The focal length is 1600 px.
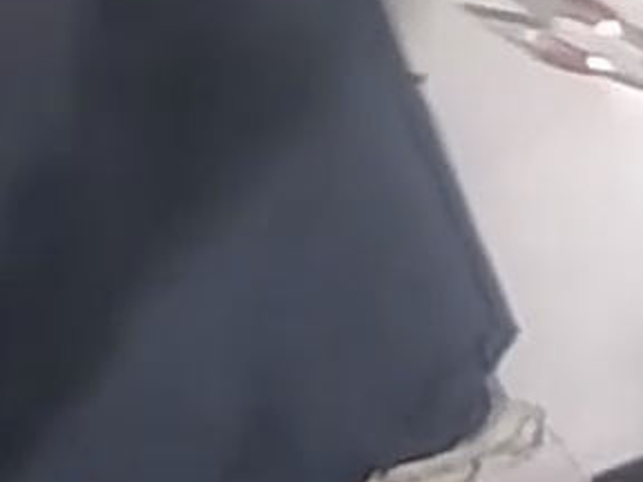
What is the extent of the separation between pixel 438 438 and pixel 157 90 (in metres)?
0.148

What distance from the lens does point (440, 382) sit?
533 mm

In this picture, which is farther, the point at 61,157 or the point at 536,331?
the point at 536,331

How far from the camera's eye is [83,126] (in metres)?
0.527

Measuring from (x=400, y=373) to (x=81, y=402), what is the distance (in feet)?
0.346

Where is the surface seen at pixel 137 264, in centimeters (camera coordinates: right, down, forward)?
(-6.1, 0.8, 52.8)

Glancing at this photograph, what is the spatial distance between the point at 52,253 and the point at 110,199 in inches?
1.03

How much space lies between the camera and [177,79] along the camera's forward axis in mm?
535

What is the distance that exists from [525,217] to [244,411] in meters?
0.130

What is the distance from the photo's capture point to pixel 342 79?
1.780 ft

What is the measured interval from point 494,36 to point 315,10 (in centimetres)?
7.3

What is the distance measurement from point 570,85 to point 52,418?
218 mm

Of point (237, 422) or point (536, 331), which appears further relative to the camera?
point (536, 331)

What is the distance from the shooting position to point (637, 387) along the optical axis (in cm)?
58.1

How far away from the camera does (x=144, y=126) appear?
1.745 ft

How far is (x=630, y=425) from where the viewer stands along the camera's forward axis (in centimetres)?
58.0

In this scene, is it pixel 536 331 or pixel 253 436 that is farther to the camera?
pixel 536 331

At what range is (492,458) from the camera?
1.900 ft

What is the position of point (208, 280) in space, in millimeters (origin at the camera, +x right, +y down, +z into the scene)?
(-38, 13, 531)

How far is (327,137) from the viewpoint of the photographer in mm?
540

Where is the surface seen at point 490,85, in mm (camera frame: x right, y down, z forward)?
(60, -56, 579)
